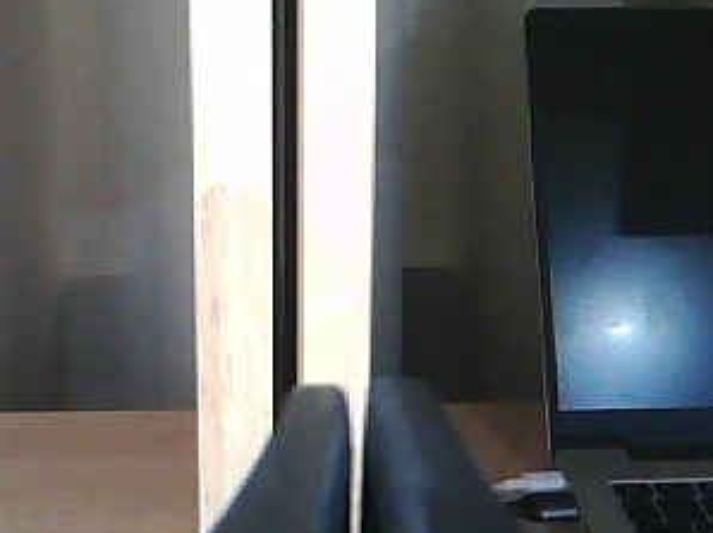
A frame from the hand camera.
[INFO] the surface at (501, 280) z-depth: 0.68 metres
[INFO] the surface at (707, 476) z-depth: 0.52 metres
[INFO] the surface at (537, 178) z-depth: 0.56 metres
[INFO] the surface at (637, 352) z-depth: 0.55 metres
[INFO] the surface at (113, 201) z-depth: 0.66 metres
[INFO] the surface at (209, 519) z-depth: 0.30 metres
